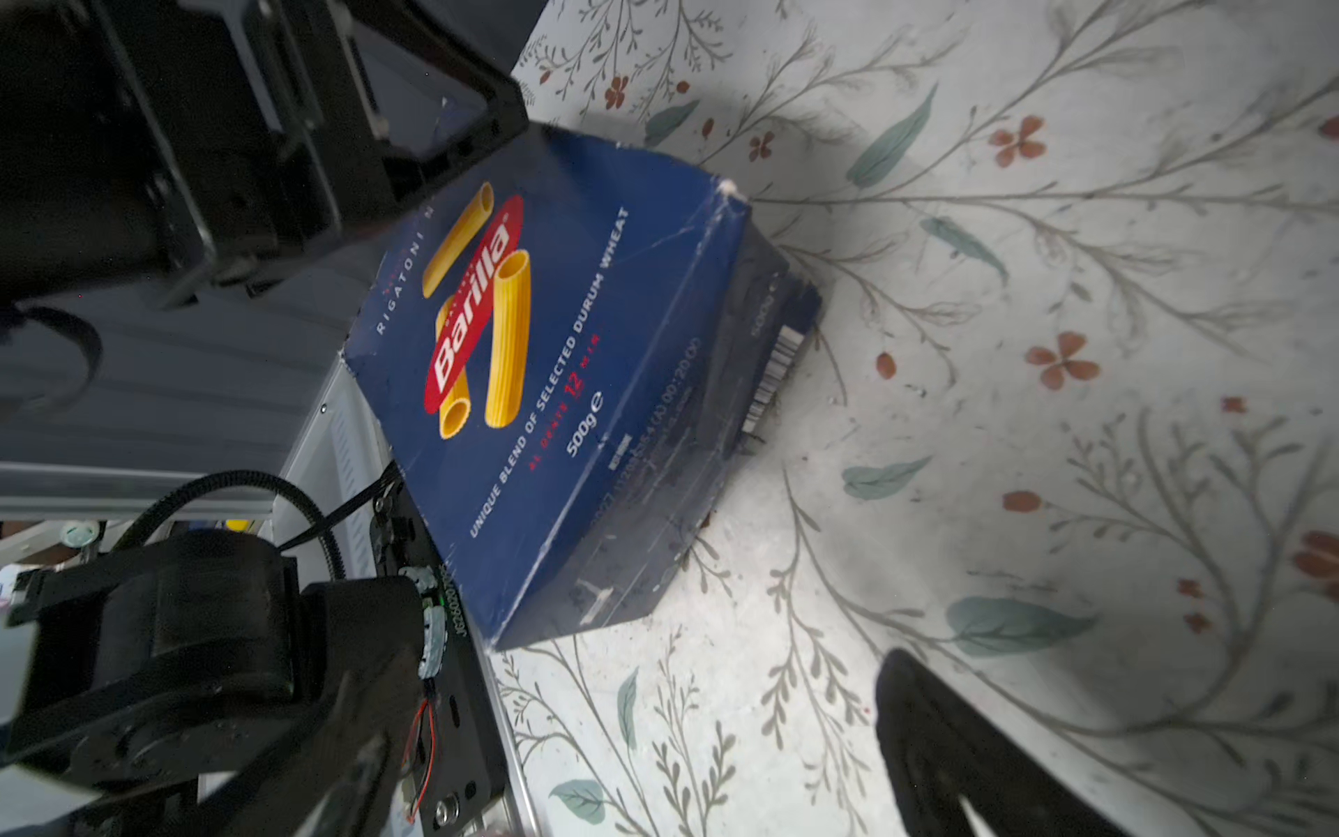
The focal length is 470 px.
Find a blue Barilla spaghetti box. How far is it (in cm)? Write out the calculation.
Location: (583, 323)
Endpoints: (444, 561), (670, 158)
Size in pixels = √((670 − 444)² + (561 − 158)²) = 462 px
Physical size ≈ 13.8 cm
Distance from the camera = focal length × physical size ÷ size in pixels = 470 × 13.8 ÷ 462 = 14.0 cm
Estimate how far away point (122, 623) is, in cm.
17.7
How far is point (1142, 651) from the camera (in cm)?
10.6
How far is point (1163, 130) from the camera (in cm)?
11.7
